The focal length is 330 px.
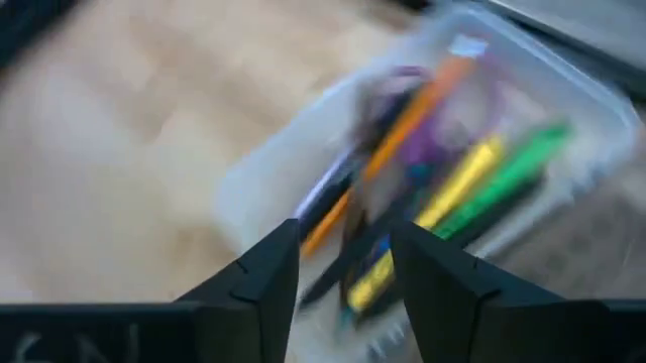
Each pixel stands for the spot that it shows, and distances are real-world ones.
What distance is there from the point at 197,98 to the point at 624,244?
31.7cm

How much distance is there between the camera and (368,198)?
0.700 feet

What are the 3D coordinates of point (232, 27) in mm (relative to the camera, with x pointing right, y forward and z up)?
(-84, 306, 145)

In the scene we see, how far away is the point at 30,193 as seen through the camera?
29.7 centimetres

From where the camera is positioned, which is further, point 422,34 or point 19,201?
point 19,201

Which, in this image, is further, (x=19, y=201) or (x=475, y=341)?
(x=19, y=201)

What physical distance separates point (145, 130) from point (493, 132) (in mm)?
279

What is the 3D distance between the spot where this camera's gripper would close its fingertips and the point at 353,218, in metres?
0.10

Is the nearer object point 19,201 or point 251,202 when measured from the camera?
point 251,202

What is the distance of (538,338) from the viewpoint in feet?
0.15

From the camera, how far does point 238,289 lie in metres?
0.06

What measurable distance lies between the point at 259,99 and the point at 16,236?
9.73 inches

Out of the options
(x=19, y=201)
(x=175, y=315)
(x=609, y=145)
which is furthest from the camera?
(x=19, y=201)

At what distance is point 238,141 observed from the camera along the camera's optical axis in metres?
0.26

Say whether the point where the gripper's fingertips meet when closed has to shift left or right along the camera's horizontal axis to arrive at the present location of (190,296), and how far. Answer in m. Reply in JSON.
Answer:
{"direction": "left", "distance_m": 0.034}

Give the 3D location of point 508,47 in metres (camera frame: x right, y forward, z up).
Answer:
(0.131, 0.228, 0.095)

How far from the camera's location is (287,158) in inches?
9.83

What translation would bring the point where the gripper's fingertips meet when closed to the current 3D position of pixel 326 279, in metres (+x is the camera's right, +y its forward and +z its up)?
(-0.008, 0.099, -0.043)

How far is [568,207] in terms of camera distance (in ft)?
0.62

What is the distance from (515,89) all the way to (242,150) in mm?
201

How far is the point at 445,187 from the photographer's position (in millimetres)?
206

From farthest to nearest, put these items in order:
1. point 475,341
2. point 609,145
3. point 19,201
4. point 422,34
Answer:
point 19,201 > point 422,34 > point 609,145 > point 475,341

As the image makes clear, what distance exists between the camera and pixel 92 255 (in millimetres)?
262

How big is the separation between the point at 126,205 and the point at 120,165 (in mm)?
39

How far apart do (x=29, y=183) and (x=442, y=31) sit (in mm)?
386

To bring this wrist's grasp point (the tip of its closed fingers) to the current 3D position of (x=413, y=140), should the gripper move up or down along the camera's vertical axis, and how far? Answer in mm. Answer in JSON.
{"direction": "up", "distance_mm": 47}

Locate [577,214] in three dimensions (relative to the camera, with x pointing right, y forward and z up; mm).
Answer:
(148, 188, -18)
